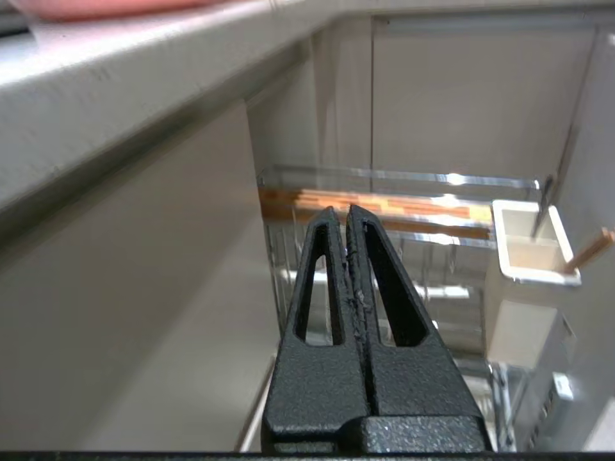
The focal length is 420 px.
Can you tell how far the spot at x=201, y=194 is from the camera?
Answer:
around 34 centimetres
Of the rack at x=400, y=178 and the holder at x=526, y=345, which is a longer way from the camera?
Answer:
the rack
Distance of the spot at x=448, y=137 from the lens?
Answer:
around 71 centimetres
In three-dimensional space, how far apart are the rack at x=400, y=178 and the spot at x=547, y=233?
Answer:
around 30 centimetres
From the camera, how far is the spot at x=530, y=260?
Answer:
around 50 centimetres
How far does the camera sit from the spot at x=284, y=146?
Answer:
around 72 centimetres
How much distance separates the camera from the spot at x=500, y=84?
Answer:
around 65 centimetres
